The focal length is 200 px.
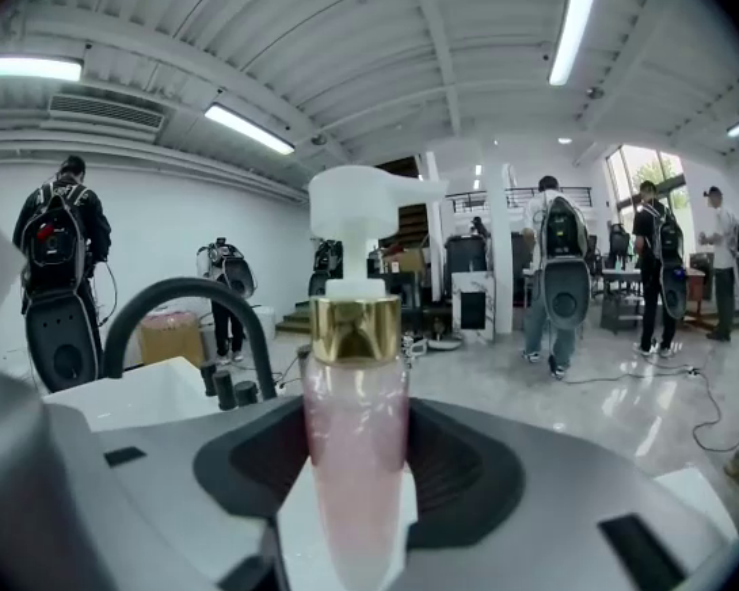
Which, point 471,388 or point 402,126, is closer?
point 471,388

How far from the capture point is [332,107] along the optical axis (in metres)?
1.951

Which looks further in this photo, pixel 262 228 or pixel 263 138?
pixel 262 228

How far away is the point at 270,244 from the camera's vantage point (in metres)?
3.615

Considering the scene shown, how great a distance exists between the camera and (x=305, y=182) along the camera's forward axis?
384.5cm

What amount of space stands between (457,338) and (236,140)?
3924mm

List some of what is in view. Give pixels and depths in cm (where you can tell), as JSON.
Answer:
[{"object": "pink bottle", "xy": [355, 449], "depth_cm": 6.0}, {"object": "black curved faucet", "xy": [182, 286]}]

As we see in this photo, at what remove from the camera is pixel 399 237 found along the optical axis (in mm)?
4804

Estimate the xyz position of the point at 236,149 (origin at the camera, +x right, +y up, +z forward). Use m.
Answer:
(-1.954, 2.188, 2.338)

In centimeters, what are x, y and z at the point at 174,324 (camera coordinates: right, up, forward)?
(-187.4, -27.9, 149.7)

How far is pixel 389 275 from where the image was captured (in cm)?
252.9

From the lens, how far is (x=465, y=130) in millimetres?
2268

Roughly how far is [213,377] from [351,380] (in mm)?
508

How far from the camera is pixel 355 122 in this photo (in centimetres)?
228.5

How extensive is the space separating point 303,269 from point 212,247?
258.1 centimetres

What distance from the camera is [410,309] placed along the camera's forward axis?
2.676 m

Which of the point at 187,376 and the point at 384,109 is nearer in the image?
the point at 187,376

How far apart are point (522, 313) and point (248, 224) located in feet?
14.844
